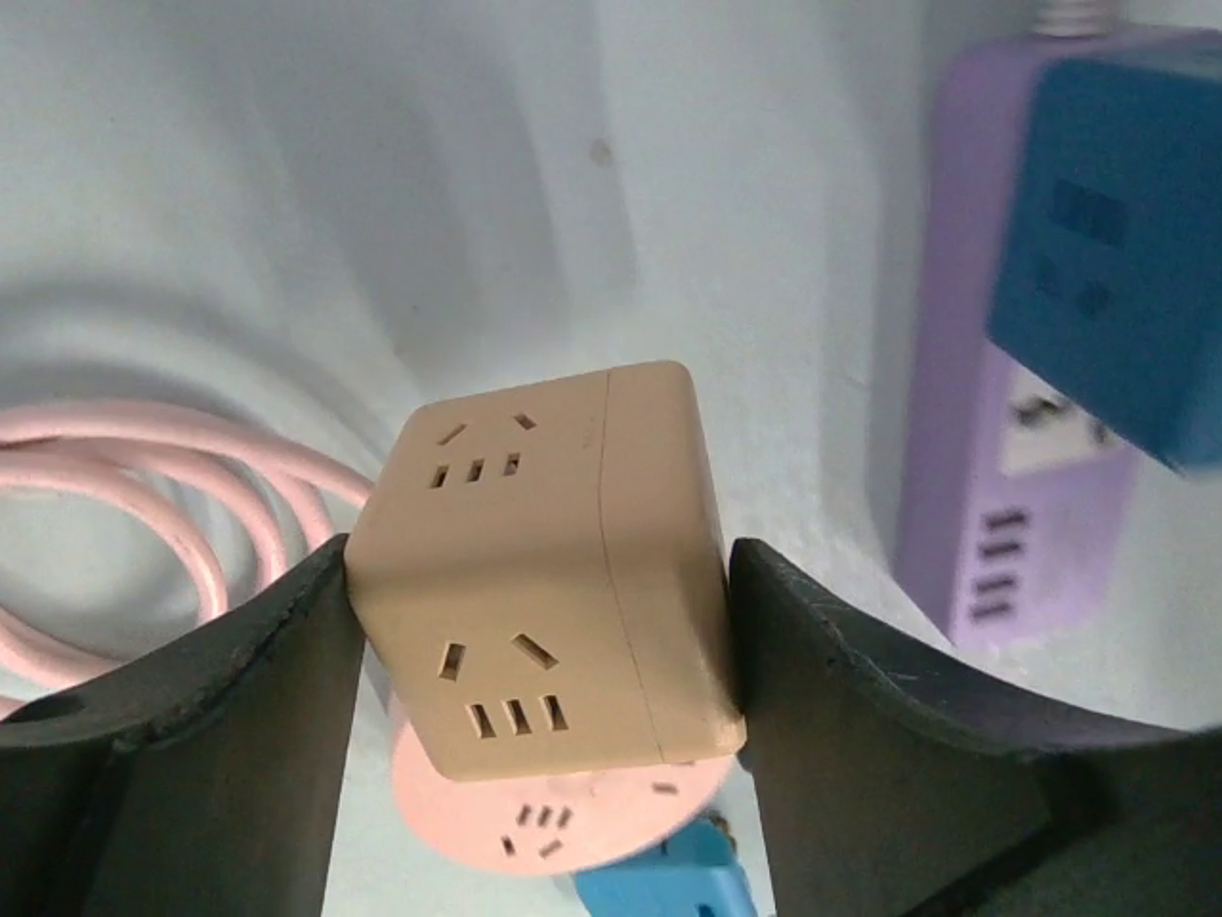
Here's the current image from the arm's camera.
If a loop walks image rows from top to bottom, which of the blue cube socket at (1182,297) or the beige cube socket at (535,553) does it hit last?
the beige cube socket
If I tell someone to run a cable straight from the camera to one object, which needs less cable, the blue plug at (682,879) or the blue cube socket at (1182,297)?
the blue cube socket
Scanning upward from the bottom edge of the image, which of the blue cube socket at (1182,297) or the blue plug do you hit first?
the blue plug
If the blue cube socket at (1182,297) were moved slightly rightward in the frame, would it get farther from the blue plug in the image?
yes
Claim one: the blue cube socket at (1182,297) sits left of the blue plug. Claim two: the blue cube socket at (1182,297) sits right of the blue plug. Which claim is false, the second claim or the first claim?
the first claim
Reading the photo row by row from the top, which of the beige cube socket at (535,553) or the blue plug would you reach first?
the beige cube socket
